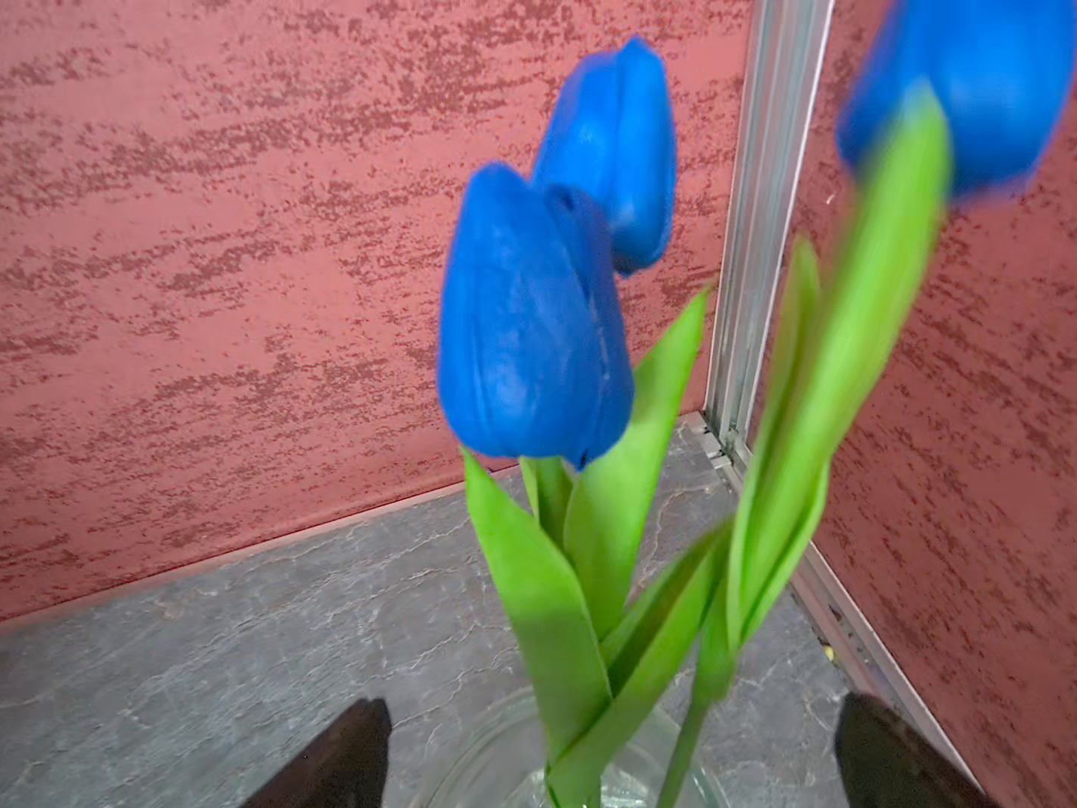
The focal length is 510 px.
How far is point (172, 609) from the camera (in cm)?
37.5
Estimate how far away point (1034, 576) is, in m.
0.252
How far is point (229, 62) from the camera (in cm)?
23.5
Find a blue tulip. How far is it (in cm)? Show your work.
Location: (608, 148)
Edge pixels: (537, 156), (675, 156)
Span in pixels = 675 − 537 = 138 px
Real span ≈ 2.9 cm
Distance from the camera = focal length × real span ÷ span in pixels = 510 × 2.9 ÷ 138 = 10.7 cm
